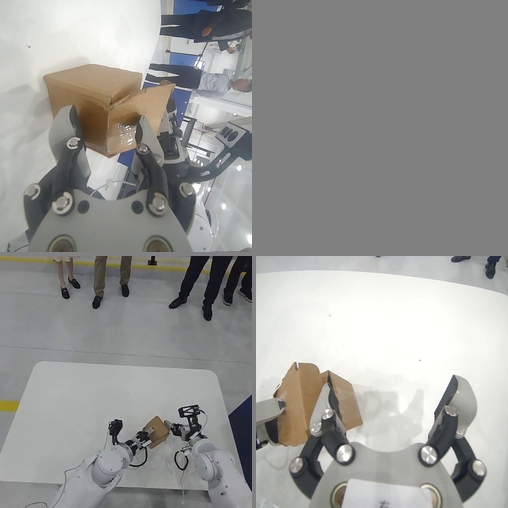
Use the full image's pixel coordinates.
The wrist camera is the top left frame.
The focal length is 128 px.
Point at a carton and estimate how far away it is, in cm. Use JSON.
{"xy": [96, 93], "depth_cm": 10.6}
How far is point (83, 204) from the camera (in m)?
0.061
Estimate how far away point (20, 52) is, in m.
0.103
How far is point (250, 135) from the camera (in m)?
0.152
